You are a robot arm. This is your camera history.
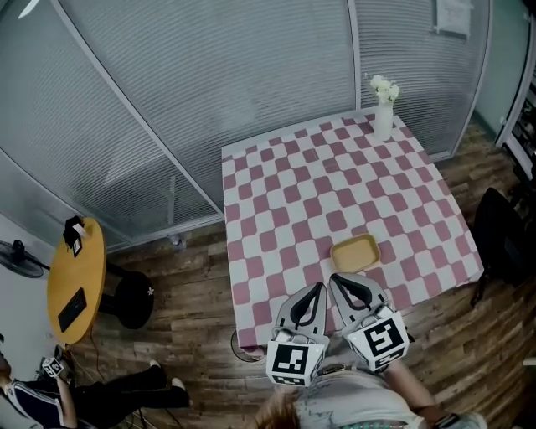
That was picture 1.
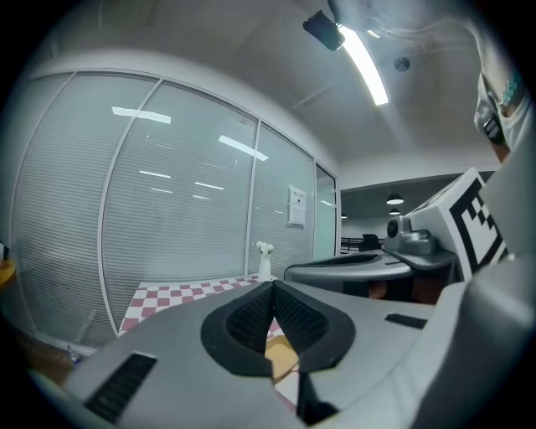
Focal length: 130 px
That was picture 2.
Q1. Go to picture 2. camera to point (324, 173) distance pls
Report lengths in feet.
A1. 7.0ft

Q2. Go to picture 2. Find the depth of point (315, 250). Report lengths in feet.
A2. 5.7ft

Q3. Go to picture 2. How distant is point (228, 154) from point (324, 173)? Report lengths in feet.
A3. 5.9ft

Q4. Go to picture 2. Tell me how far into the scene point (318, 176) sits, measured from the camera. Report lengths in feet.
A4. 6.5ft

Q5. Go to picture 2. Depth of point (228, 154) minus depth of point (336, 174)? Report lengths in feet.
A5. -4.7ft

